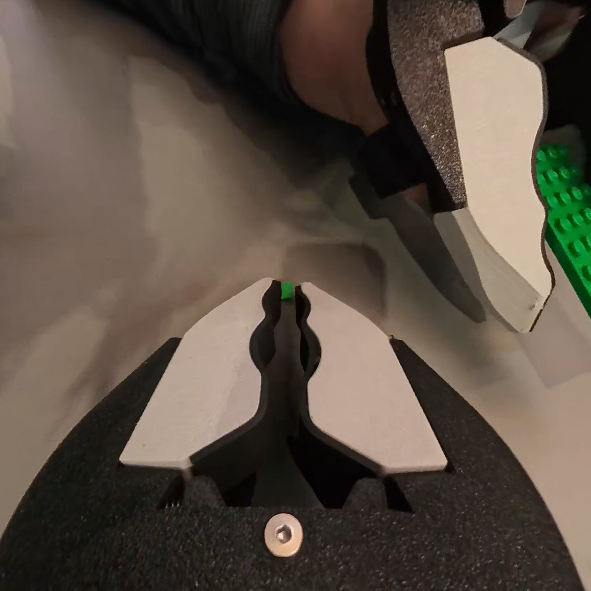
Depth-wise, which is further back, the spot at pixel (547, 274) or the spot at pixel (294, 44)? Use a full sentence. Comparing how far the spot at pixel (547, 274) and the spot at pixel (294, 44) are from the camera, the farther is the spot at pixel (294, 44).
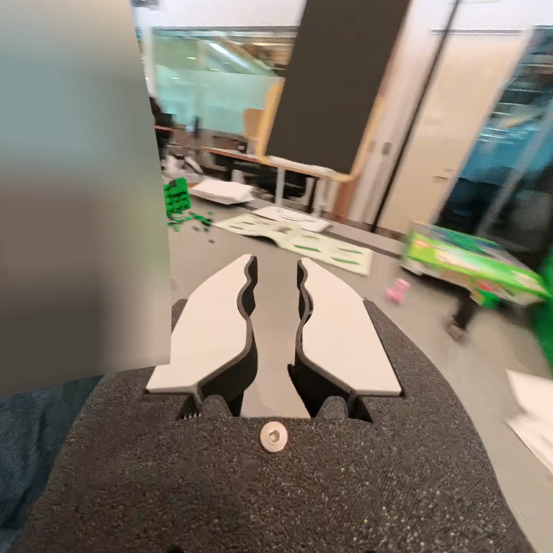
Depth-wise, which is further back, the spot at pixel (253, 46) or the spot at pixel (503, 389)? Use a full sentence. Comparing how far the spot at pixel (253, 46) and the spot at pixel (503, 389) are from the camera, the farther is the spot at pixel (253, 46).
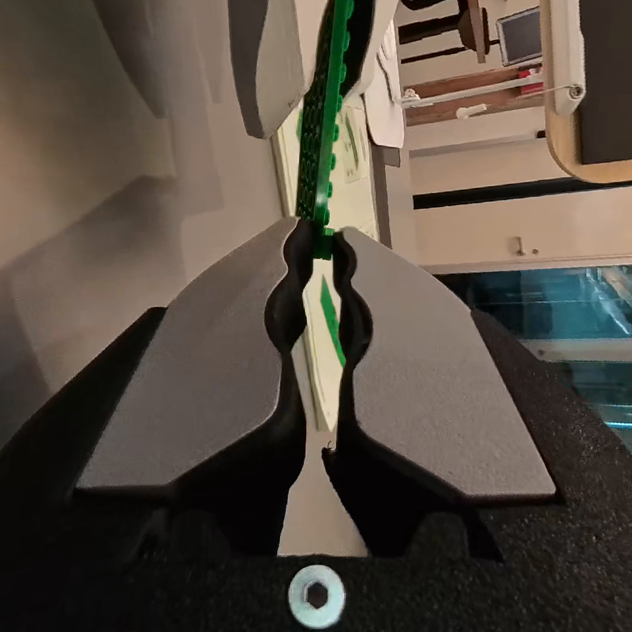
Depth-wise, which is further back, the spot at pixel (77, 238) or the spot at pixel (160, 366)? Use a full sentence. Comparing how far the spot at pixel (77, 238) and the spot at pixel (160, 366) are from the camera, the farther is the spot at pixel (77, 238).
